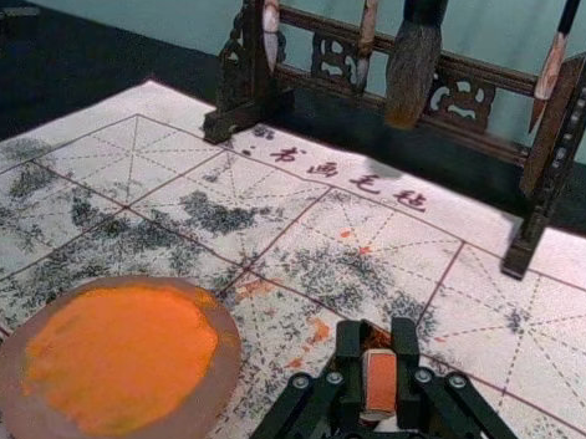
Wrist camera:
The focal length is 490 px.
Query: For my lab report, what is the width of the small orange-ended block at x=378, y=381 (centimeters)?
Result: Around 1.1 cm
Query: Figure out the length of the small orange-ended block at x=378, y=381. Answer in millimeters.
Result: Around 21 mm
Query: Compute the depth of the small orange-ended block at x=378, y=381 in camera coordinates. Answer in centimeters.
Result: Around 14.8 cm
